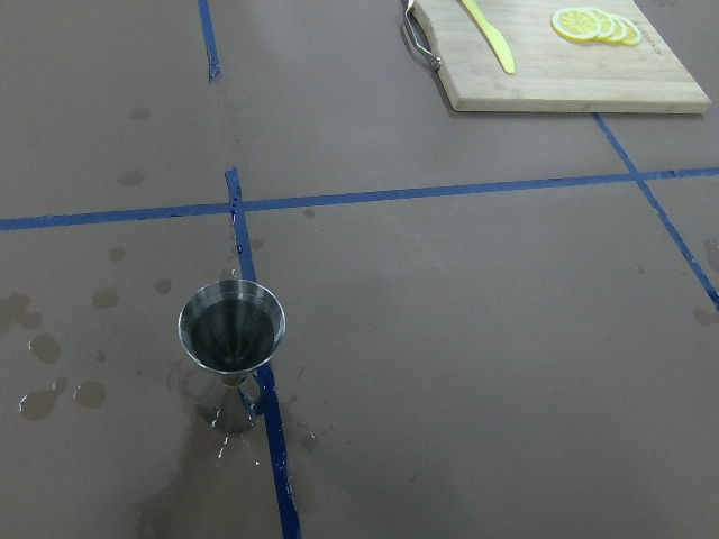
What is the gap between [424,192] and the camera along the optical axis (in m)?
0.465

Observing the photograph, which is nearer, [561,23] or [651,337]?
[651,337]

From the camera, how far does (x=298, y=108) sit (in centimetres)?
49.0

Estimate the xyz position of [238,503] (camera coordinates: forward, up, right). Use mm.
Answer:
(306, -136, -71)

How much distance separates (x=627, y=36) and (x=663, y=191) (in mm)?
235

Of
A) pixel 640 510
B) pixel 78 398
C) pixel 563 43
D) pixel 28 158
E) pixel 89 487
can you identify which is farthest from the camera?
pixel 563 43

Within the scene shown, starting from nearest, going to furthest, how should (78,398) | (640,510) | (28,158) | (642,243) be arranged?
1. (78,398)
2. (640,510)
3. (28,158)
4. (642,243)

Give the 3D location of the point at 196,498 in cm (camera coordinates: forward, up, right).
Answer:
(30.3, -13.1, -9.5)

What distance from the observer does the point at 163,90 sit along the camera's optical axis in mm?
469

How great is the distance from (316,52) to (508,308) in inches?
12.89

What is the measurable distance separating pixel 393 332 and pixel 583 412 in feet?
0.491

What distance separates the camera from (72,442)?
0.306 metres

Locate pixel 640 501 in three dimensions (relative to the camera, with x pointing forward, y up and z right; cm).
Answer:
(35.3, -15.6, 19.1)

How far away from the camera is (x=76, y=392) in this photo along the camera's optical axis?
1.053 feet

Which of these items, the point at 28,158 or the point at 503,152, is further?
the point at 503,152

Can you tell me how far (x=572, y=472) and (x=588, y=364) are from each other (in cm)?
8.7

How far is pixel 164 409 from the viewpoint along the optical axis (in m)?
0.326

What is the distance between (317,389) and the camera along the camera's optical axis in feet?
1.153

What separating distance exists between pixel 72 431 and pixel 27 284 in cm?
11.0

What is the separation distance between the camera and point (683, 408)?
399 mm

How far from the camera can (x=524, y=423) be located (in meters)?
0.367

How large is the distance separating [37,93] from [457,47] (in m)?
0.406

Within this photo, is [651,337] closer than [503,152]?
Yes
